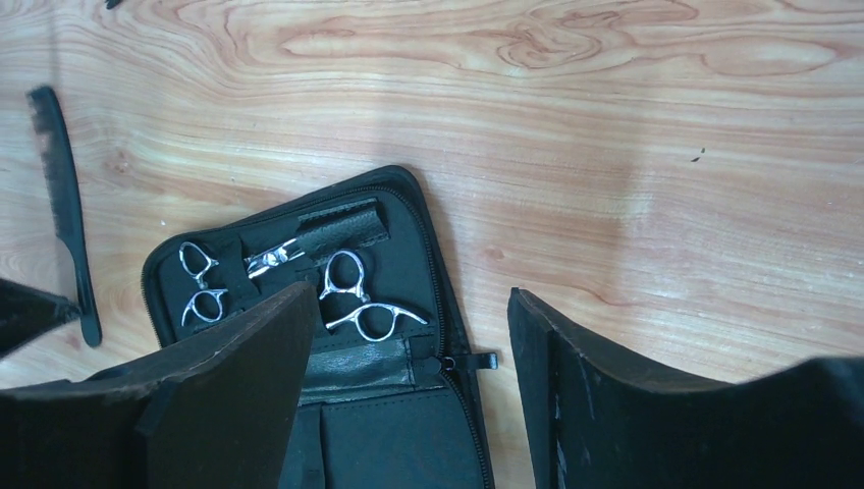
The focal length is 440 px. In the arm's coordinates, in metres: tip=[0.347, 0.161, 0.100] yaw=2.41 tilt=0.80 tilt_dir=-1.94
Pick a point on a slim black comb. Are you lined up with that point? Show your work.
Slim black comb: pixel (58, 163)
Going straight down, the gripper lands at: (474, 254)
Error right in the image ≈ -0.331 m
Error up in the image ≈ 0.053 m
Image right, in the arm's axes = (cos(yaw), sin(yaw)) = (cos(2.41), sin(2.41)) = (-0.744, 0.668)
Image up, in the arm's axes = (-sin(yaw), cos(yaw)) = (-0.668, -0.744)
Move = error right · image right + error up · image up = -0.331 · (-0.744, 0.668) + 0.053 · (-0.668, -0.744) = (0.211, -0.261) m
Goal = tip + move = (0.347, 0.161) + (0.211, -0.261) = (0.558, -0.100) m
Length of the move = √(0.211² + (-0.261)²) = 0.336 m
Lined up (within 0.02 m)? 0.336 ≥ 0.02, so no
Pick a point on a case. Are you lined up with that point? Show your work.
Case: pixel (388, 432)
Going straight down, the gripper lands at: (474, 254)
Error right in the image ≈ -0.045 m
Error up in the image ≈ -0.102 m
Image right, in the arm's axes = (cos(yaw), sin(yaw)) = (cos(2.41), sin(2.41)) = (-0.744, 0.668)
Image up, in the arm's axes = (-sin(yaw), cos(yaw)) = (-0.668, -0.744)
Move = error right · image right + error up · image up = -0.045 · (-0.744, 0.668) + (-0.102) · (-0.668, -0.744) = (0.102, 0.046) m
Goal = tip + move = (0.347, 0.161) + (0.102, 0.046) = (0.449, 0.207) m
Length of the move = √(0.102² + 0.046²) = 0.112 m
Lined up (within 0.02 m)? 0.112 ≥ 0.02, so no
